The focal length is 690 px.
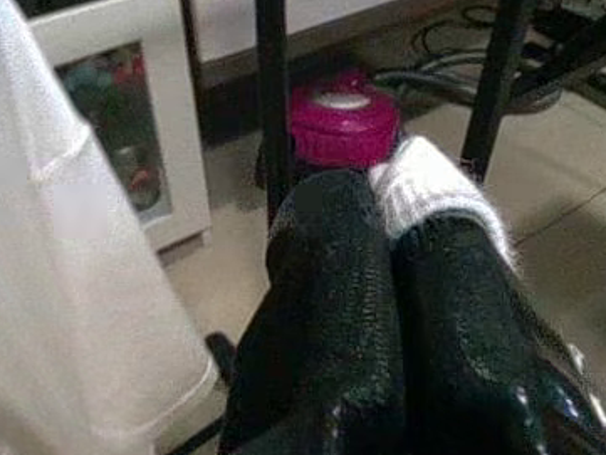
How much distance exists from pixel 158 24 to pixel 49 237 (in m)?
0.63

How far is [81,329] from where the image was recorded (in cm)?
37.4

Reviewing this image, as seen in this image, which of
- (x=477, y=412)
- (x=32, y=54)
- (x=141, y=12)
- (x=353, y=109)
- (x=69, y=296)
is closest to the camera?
(x=477, y=412)

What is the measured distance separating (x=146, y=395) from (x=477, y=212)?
356 mm

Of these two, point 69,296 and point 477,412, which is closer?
point 477,412

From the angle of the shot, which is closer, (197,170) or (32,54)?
(32,54)

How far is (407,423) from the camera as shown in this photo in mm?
65

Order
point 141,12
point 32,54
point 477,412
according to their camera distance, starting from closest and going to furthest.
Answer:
point 477,412 → point 32,54 → point 141,12

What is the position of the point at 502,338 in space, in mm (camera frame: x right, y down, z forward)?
(18, 10, 63)

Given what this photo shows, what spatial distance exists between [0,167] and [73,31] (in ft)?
1.96

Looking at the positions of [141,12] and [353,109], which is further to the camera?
[353,109]

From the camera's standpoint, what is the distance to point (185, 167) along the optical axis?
1097 millimetres

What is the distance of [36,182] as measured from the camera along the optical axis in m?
0.32

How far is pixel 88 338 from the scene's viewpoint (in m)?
0.38

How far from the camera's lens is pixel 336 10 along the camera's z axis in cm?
107.4

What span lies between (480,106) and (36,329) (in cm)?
52.3

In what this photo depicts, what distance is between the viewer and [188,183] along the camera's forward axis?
1127mm

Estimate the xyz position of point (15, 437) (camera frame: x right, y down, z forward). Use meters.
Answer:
(-0.162, 0.118, 0.405)

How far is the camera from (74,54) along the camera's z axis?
0.88 metres

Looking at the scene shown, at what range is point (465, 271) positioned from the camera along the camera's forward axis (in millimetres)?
69

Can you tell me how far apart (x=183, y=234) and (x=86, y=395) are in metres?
0.81

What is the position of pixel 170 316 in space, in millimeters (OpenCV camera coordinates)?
(-70, 47, 372)

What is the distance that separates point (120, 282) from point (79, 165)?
0.07 m
